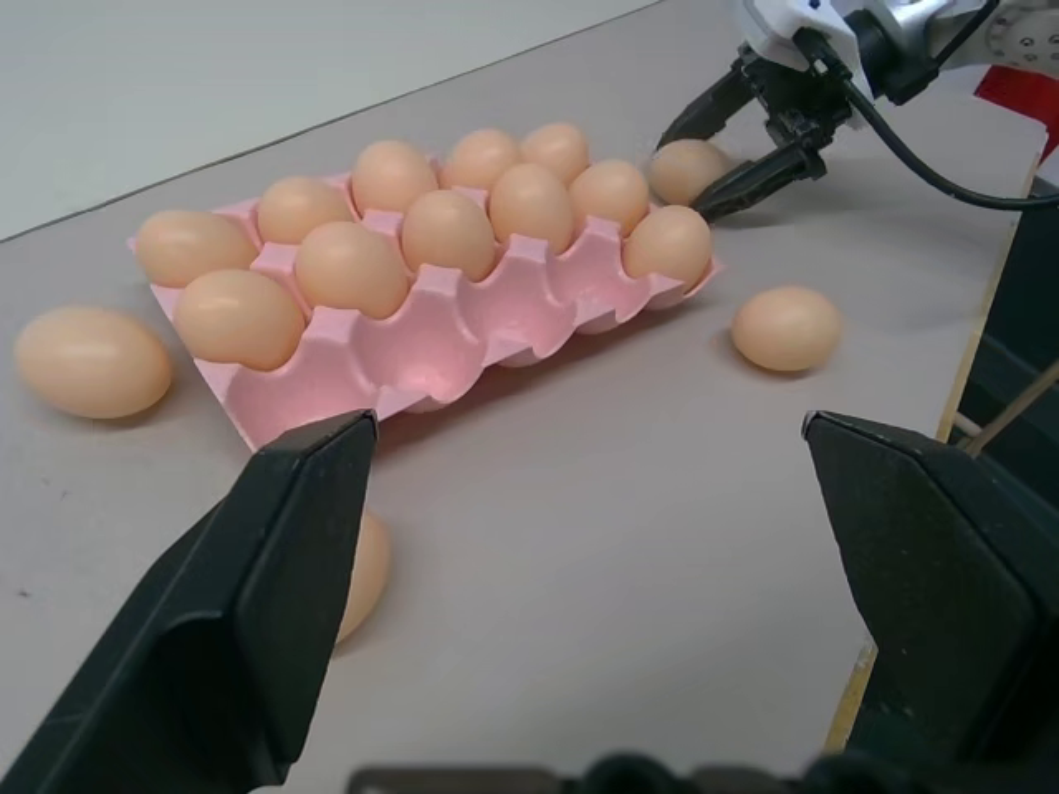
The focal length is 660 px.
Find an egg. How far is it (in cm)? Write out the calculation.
Location: (93, 363)
Edge pixels: (92, 308), (92, 417)
Size in pixels = 417 - 308 = 109 px
Real size: about 3.7 cm
Depth = focal length * real size / size in pixels = 660 * 3.7 / 109 = 22.4 cm
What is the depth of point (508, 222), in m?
0.29
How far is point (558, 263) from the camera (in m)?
0.27
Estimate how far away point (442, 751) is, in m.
0.17
